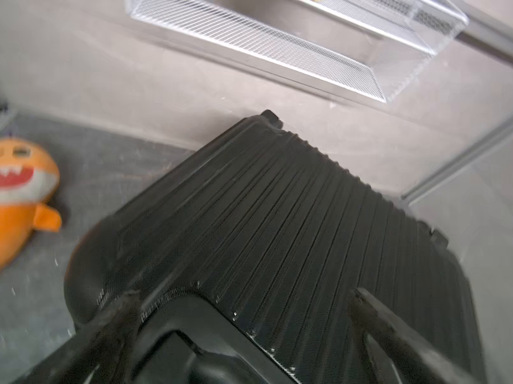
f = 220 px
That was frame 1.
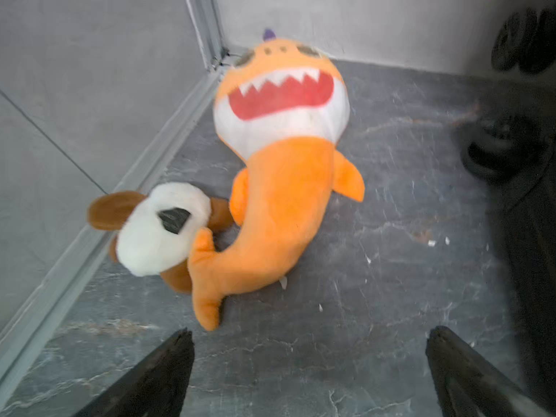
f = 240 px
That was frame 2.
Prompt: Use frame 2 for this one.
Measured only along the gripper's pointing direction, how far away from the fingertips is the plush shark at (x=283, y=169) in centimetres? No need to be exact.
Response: 10 centimetres in the pointing direction.

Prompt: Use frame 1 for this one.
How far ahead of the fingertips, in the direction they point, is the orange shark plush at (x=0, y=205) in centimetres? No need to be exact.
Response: It's 20 centimetres.

